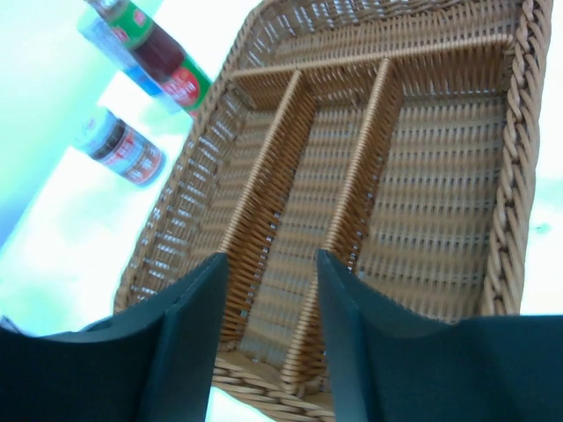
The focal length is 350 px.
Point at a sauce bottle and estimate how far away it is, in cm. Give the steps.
Pixel: (155, 50)
Endpoints: (137, 61), (166, 33)
Size in the image = √((166 − 137)² + (61 − 33)²) = 40 px
True size ≈ 4.4 cm
Depth = focal length × true size ÷ size in the image = 350 × 4.4 ÷ 40 = 38.5 cm
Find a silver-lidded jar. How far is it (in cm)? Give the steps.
Pixel: (108, 140)
Endpoints: (109, 167), (134, 130)
Size in the image = √((134 − 109)² + (167 − 130)²) = 45 px
True size ≈ 5.5 cm
Depth = focal length × true size ÷ size in the image = 350 × 5.5 ÷ 45 = 42.8 cm
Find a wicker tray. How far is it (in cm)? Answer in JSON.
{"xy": [366, 132], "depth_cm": 25.2}
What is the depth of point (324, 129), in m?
0.340
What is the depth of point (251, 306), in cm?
29.4
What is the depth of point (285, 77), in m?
0.334
